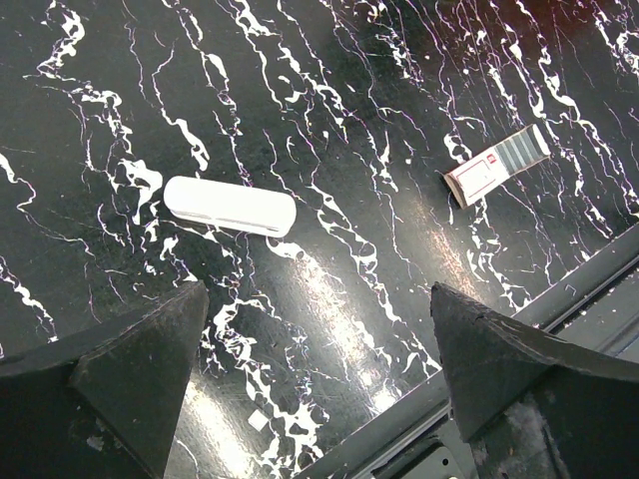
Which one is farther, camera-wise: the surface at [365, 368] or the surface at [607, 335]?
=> the surface at [607, 335]
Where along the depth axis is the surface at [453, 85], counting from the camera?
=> around 0.432 meters
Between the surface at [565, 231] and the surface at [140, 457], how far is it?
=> around 0.479 meters
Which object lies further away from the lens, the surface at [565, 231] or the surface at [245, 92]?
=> the surface at [565, 231]
